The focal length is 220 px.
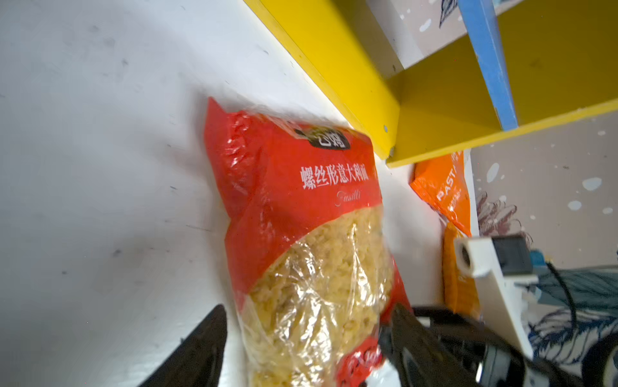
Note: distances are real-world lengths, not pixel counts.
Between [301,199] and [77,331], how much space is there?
12.3cm

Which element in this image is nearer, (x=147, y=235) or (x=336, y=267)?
(x=147, y=235)

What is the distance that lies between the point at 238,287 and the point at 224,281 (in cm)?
2.3

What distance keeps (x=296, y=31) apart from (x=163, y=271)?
223mm

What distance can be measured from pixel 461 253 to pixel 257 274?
197 millimetres

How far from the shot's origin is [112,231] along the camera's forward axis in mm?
112

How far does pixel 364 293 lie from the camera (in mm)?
166

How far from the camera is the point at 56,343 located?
0.311ft

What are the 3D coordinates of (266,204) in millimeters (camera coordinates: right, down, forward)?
(-25, 9, 129)

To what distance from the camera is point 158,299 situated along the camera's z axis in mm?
120

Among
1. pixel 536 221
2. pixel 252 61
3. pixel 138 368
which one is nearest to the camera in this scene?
pixel 138 368

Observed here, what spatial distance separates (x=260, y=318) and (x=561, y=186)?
33.80 inches

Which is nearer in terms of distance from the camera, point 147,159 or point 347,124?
point 147,159

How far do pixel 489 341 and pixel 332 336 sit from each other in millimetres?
123

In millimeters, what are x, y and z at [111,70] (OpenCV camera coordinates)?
(-111, -62, 122)

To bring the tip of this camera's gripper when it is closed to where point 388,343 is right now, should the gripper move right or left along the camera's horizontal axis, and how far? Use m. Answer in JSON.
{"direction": "right", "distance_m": 0.068}

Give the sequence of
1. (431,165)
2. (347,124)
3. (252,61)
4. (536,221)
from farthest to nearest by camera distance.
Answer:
(536,221) > (431,165) > (347,124) > (252,61)

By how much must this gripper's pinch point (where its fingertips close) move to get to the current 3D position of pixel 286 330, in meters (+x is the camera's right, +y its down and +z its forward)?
(-0.011, 0.024, 0.030)

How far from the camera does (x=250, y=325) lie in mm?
124

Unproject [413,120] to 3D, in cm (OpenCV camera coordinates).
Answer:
(15.7, -9.4, 32.2)

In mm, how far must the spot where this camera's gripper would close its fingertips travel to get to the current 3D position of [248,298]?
44

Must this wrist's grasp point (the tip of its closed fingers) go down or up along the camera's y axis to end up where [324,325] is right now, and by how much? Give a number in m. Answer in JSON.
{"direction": "down", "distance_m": 0.031}

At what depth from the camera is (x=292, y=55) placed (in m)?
0.222

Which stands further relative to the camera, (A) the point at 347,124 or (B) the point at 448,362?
(A) the point at 347,124

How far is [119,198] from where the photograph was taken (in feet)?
0.381

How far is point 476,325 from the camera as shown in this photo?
0.640ft

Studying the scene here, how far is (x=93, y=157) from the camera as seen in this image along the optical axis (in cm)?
11.2
